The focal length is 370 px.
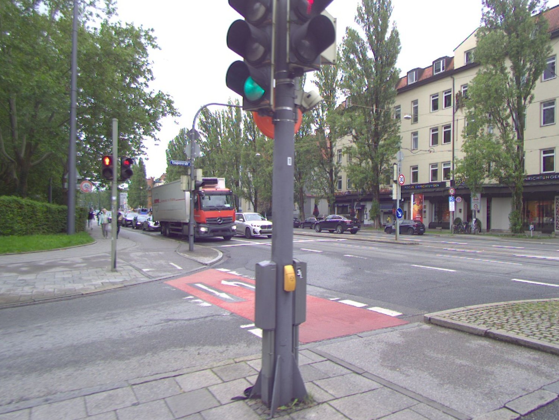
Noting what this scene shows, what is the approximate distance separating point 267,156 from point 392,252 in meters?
12.3

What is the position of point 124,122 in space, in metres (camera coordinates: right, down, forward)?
(-9.49, -5.13, 22.58)

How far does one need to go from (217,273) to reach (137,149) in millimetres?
33508

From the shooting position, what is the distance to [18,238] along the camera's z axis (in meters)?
14.4

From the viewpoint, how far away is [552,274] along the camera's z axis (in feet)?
30.6

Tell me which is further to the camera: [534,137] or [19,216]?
[534,137]

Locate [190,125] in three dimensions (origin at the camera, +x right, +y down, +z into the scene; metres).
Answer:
(-3.50, -3.21, 14.52)

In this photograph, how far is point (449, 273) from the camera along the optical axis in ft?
31.7

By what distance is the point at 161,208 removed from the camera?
27028mm

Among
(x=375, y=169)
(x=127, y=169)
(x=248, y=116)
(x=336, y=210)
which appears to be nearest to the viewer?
(x=248, y=116)

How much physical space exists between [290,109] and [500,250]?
51.0 ft

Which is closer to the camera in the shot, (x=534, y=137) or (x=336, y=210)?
(x=534, y=137)

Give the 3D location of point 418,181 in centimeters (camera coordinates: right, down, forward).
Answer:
(1738, -341, 4640)

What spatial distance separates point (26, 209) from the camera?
1771 centimetres

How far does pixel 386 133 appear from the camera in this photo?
47.3 metres

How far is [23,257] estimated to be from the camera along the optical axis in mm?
10867

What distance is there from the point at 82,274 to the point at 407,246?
13188 mm

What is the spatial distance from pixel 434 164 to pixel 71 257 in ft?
143

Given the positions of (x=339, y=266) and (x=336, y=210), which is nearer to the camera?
(x=339, y=266)

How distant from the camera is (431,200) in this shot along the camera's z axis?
154 ft

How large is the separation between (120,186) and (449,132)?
120 ft

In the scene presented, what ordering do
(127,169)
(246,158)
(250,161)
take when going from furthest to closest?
(246,158) > (250,161) > (127,169)

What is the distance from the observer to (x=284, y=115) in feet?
9.12
